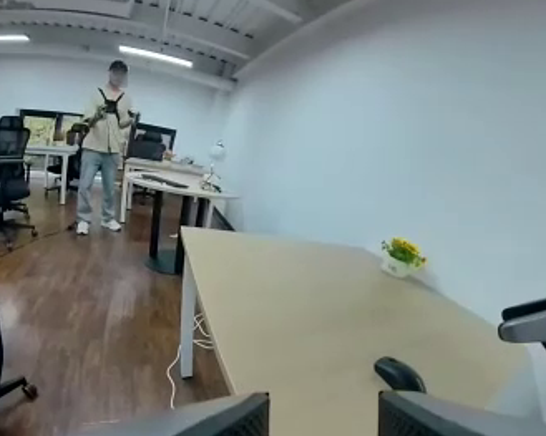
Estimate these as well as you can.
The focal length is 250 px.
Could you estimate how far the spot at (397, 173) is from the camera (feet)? 4.3
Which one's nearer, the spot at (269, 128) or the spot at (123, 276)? spot at (123, 276)
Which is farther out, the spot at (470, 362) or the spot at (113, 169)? spot at (113, 169)
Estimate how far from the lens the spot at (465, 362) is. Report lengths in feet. 1.4
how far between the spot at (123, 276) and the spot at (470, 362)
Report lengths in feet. 7.8
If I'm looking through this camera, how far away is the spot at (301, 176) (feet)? 7.4
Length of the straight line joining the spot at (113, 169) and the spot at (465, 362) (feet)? 11.3
